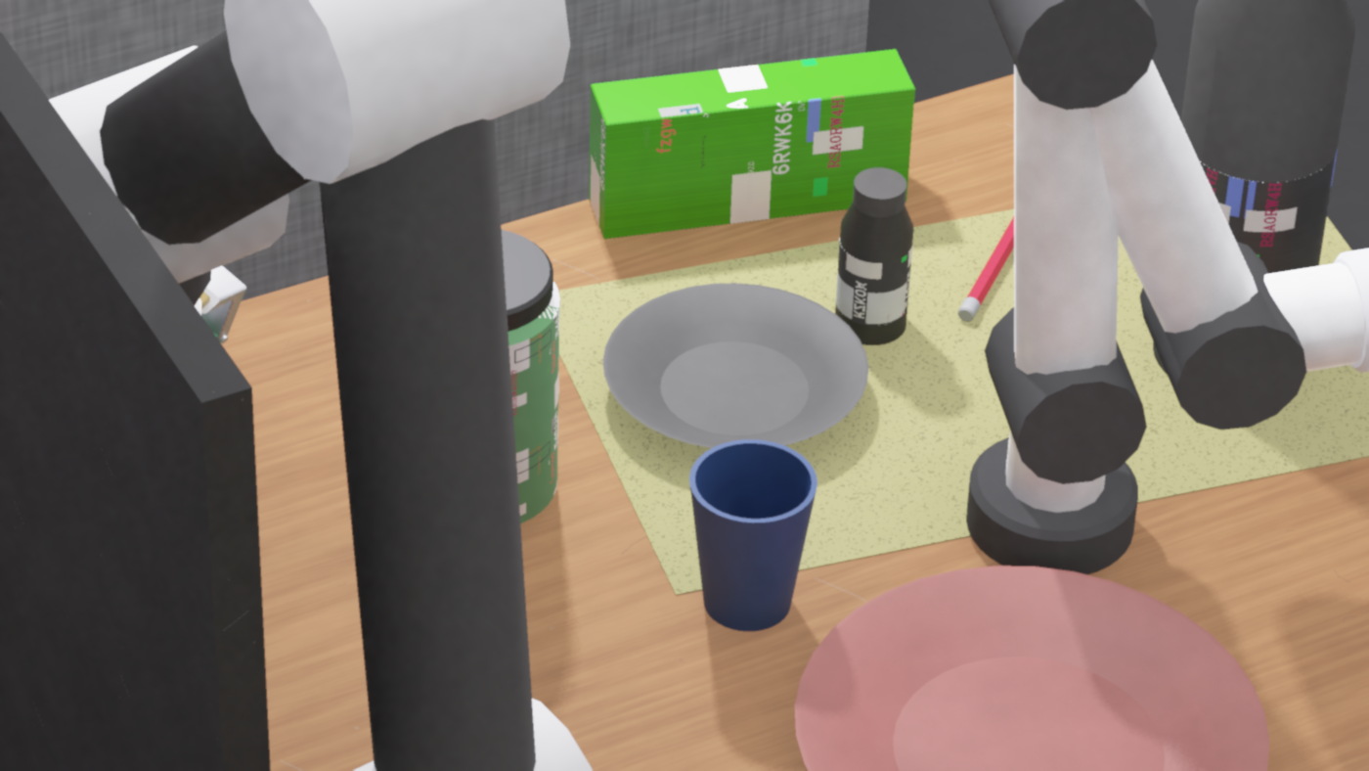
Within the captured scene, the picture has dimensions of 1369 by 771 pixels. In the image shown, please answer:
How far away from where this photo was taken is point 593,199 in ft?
8.253

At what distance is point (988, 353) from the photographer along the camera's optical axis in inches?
88.97

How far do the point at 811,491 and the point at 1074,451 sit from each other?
5.72 inches

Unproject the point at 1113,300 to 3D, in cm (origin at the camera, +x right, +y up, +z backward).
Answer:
(22.5, 4.4, -218.9)

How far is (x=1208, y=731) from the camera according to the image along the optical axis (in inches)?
85.30

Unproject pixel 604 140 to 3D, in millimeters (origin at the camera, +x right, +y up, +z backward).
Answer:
(-47, 144, -2455)

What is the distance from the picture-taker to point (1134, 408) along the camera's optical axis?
2.208 meters

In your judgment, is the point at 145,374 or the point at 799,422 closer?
the point at 145,374

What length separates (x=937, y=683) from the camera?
7.220 ft

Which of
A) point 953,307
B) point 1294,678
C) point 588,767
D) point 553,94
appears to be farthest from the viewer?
point 553,94

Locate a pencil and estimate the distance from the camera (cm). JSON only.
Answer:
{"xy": [988, 275], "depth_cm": 246.5}

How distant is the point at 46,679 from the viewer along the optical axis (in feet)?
6.125

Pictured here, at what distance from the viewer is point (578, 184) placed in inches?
112.58

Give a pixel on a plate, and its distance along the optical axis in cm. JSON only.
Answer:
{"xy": [735, 365], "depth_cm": 240.2}

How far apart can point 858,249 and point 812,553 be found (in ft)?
0.657

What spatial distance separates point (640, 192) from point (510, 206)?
0.371 metres

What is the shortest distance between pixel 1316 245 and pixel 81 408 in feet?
2.968

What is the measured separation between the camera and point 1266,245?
91.59 inches

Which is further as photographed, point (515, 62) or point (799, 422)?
point (799, 422)
